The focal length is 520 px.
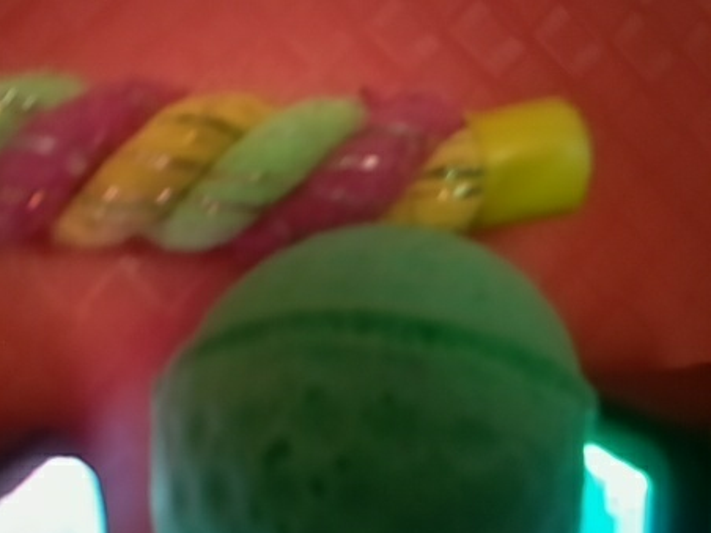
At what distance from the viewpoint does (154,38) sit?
0.277 feet

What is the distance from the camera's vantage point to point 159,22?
3.33 inches

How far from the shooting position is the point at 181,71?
8.5cm

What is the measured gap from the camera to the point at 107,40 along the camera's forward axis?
0.272 feet

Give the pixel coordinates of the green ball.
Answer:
(367,437)

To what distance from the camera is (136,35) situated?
0.275ft

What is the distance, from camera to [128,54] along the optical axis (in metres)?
0.084

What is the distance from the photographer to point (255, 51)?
88mm
